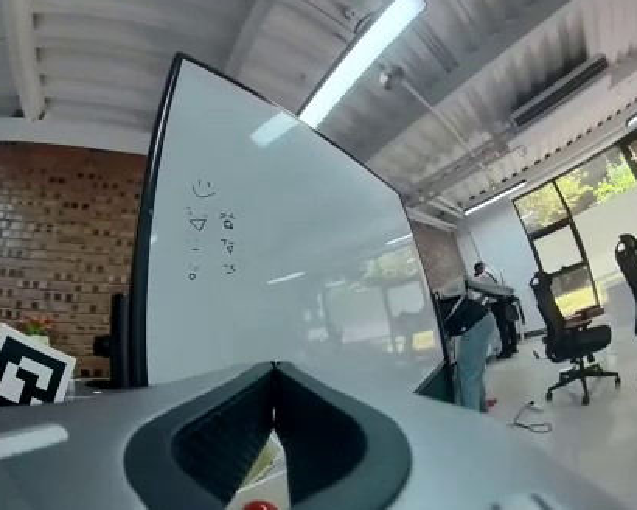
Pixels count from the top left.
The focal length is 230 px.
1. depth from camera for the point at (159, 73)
approx. 103 cm
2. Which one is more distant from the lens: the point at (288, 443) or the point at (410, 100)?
the point at (410, 100)
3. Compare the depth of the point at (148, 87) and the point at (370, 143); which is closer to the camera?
the point at (148, 87)
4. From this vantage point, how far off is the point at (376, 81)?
approx. 149 cm
